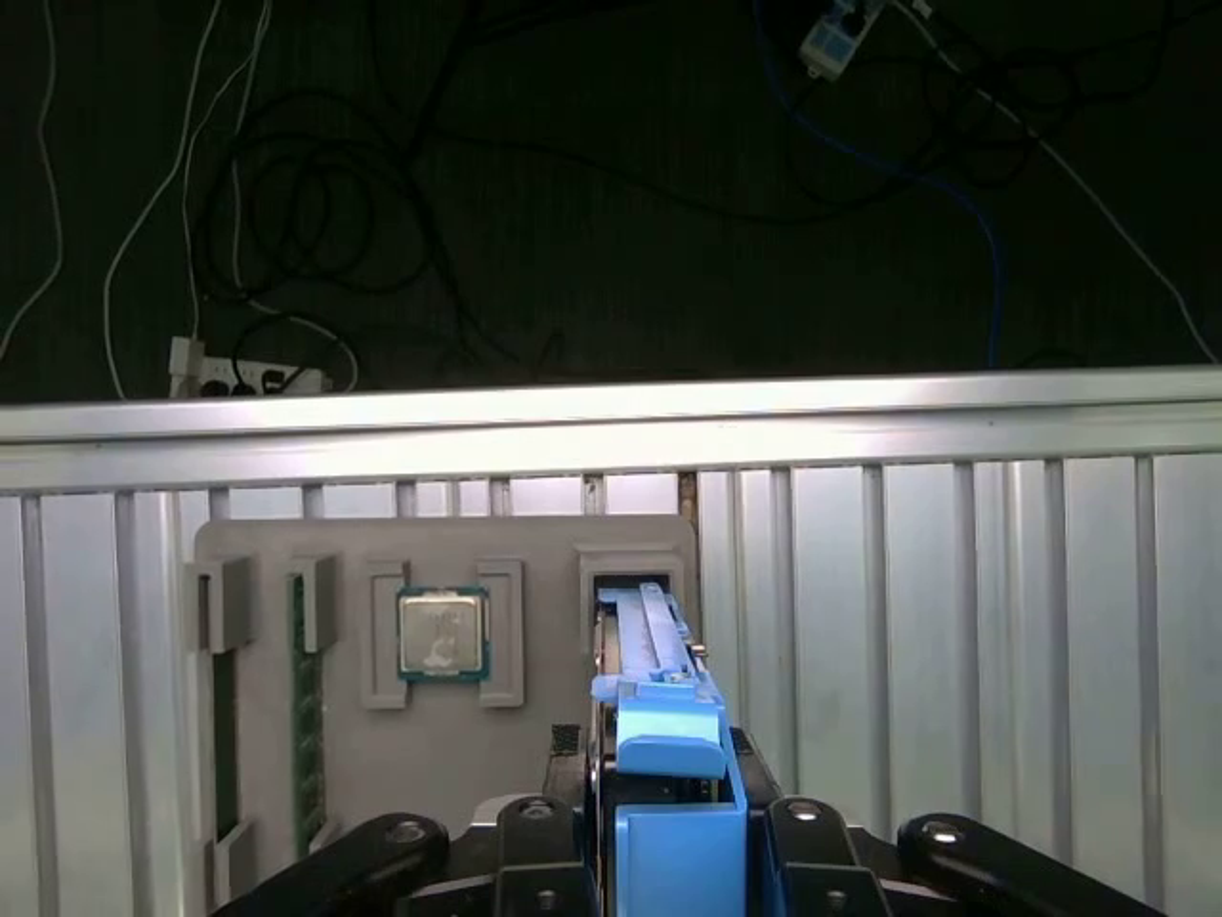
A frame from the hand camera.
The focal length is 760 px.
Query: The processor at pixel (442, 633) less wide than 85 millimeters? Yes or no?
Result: Yes.
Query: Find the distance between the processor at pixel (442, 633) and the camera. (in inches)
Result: 11.8 inches.
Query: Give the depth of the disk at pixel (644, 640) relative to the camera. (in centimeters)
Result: 19.2 centimeters.
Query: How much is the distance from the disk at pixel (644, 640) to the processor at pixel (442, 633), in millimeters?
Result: 133 millimeters.
